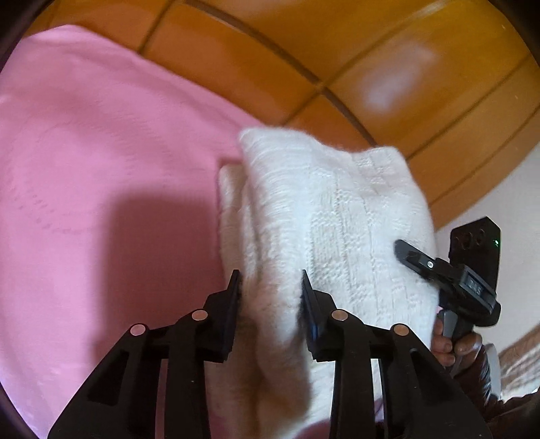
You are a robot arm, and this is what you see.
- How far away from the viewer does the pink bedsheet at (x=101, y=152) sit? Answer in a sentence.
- Seen from the camera, the pink bedsheet at (x=101, y=152) lies at a depth of 14.4 cm.
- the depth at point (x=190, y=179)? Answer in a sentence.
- The image puts point (x=190, y=179) at a depth of 21.0 cm.
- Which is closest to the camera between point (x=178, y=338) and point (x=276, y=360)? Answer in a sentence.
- Between point (x=178, y=338) and point (x=276, y=360), the one that comes first in depth is point (x=178, y=338).
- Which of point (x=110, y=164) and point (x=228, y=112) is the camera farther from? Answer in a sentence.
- Of the pair point (x=110, y=164) and point (x=228, y=112), the one farther out is point (x=228, y=112).
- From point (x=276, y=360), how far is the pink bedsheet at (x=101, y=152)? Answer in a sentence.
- The estimated distance from the pink bedsheet at (x=101, y=152) to point (x=276, y=360) is 22.5 cm.
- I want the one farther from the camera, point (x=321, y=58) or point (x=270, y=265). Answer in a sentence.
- Between point (x=321, y=58) and point (x=270, y=265), the one lying at greater depth is point (x=321, y=58).
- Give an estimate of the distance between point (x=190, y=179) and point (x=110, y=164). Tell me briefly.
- Straight-line distance, point (x=190, y=179) to point (x=110, y=164): 8.9 cm.
